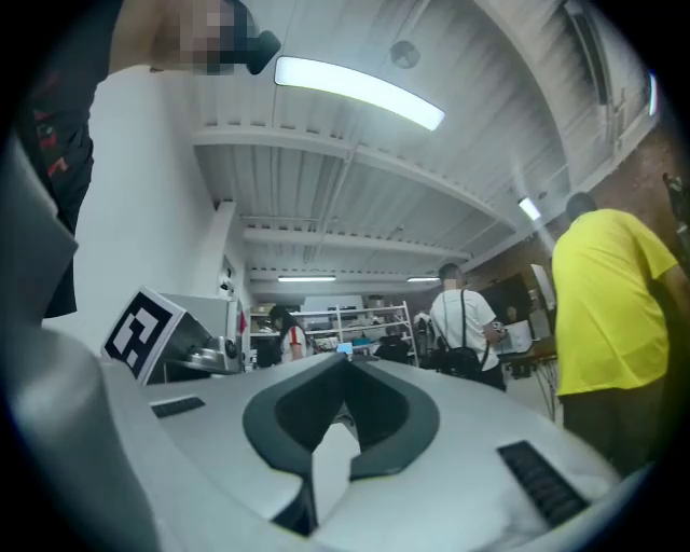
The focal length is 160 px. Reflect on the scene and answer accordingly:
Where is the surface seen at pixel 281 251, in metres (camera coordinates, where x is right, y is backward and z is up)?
(-1.238, -3.093, 0.418)

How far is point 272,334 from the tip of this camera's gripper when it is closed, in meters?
3.63

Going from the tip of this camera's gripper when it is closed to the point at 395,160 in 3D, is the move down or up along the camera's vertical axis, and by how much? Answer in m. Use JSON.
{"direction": "up", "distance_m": 1.248}

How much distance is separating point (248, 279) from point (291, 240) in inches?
75.24

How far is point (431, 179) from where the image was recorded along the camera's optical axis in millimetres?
1614

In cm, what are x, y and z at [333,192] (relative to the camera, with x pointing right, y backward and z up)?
(-13.8, -196.2, 103.2)

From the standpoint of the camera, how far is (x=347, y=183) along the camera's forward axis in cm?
187.1

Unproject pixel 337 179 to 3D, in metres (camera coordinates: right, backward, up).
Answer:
(-0.077, -1.789, 1.116)

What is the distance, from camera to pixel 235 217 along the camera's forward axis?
5.985ft

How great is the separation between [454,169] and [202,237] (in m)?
3.12

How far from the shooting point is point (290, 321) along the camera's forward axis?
1.48 metres

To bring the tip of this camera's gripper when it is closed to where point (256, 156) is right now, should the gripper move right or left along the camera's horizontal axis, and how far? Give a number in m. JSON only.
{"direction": "left", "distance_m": 0.913}

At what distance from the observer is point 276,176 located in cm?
162.6

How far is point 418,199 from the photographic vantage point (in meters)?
2.20

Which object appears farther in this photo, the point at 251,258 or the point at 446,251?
the point at 446,251

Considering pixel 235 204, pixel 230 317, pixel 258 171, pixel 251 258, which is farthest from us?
pixel 251 258

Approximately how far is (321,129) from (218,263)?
1.67 m

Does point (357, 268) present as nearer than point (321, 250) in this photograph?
No

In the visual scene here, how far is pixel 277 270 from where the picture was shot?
3.77 metres

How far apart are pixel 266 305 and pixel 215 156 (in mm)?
2927

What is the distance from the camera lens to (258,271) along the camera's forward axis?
143.37 inches

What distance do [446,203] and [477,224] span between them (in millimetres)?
1288

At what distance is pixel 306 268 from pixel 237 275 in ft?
6.55

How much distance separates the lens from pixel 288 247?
298.1cm

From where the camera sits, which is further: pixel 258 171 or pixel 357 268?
pixel 357 268

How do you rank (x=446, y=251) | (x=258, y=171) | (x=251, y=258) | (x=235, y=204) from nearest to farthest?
(x=258, y=171) < (x=235, y=204) < (x=251, y=258) < (x=446, y=251)

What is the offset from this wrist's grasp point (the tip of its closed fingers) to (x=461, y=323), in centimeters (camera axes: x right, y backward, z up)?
(80.2, -83.0, -29.4)
